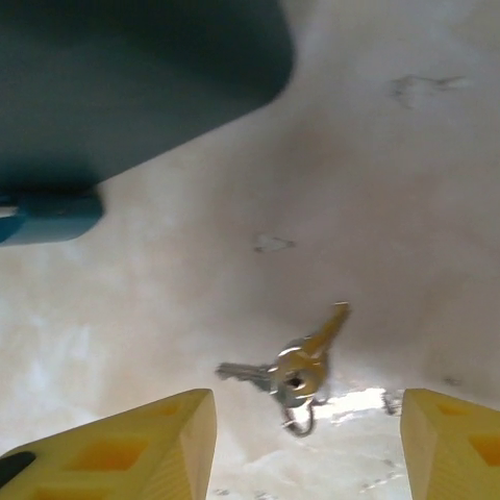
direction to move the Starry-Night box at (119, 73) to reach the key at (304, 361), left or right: right
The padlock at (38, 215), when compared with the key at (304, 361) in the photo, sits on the left.
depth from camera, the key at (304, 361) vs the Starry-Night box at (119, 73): farther
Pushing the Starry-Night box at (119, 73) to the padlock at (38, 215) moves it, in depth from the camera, farther
